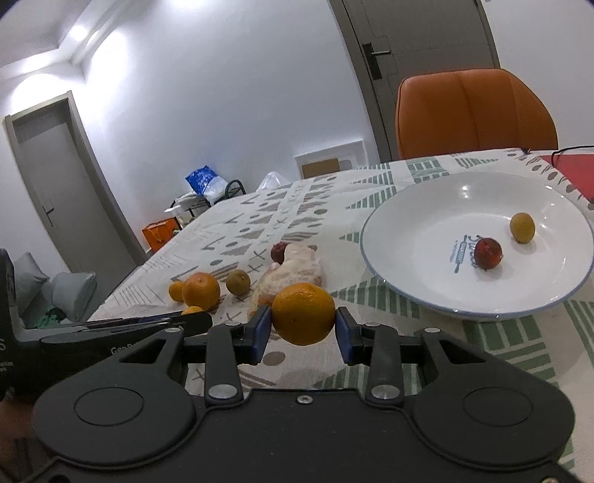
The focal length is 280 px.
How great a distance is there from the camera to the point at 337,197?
1.357 ft

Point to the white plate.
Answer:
(427, 272)

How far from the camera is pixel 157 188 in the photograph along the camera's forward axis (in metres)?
2.27

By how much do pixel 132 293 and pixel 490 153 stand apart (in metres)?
0.65

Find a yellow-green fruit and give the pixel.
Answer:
(522, 227)

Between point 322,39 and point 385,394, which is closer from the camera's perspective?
point 385,394

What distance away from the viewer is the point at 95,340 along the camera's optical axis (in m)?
0.11

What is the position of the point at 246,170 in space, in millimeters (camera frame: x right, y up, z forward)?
(-430, 546, 1947)

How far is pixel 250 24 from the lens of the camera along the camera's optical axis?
1.33 meters

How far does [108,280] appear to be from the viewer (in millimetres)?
2243

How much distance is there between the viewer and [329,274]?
0.27 m

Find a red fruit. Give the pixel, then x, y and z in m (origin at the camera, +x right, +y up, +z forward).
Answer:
(487, 253), at (0.143, -0.006, 0.184)

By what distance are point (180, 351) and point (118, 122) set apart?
2802 millimetres

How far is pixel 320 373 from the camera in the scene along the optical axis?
0.574 feet

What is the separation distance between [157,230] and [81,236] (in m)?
0.82

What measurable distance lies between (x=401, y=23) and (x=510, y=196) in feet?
5.09

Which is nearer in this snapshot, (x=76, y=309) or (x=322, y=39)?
(x=76, y=309)

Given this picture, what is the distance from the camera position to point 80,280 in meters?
1.20

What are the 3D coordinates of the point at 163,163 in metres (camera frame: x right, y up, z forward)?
(-1.229, 0.711, 2.103)

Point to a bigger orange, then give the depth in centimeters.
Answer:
(303, 313), 13.1 centimeters

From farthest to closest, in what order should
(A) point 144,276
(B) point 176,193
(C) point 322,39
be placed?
(B) point 176,193 → (C) point 322,39 → (A) point 144,276
